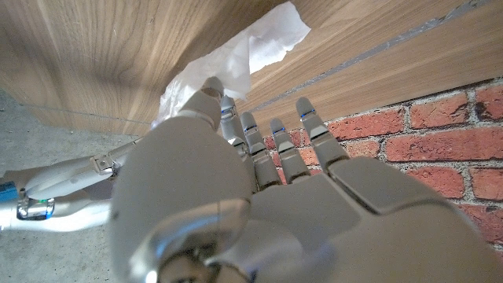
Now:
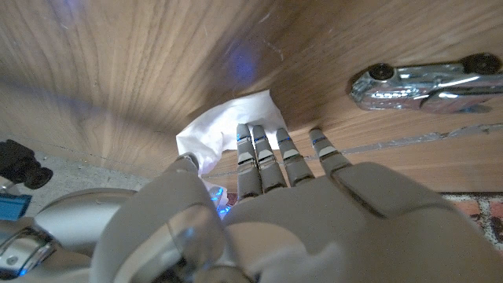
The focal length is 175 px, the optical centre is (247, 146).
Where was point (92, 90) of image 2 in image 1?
[142, 32]
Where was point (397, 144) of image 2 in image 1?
[402, 38]
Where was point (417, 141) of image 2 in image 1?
[420, 32]
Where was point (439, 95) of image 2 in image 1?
out of view
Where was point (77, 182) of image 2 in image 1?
[105, 151]
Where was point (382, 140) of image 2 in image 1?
[390, 37]
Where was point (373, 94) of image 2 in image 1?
out of view
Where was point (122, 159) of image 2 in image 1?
[148, 116]
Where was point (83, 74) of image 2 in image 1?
[140, 14]
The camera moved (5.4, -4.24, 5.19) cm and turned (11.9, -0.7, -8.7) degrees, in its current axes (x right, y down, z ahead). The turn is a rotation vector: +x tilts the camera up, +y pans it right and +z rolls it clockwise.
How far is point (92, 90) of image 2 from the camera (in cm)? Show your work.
Same point in image 1: (142, 32)
Lens distortion: small, but non-square pixels can throw off triangulation
Depth by eye ~ 17.8 cm
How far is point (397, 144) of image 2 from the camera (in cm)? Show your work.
Same point in image 1: (402, 38)
Lens distortion: small, but non-square pixels can throw off triangulation
Depth by eye ~ 18.0 cm
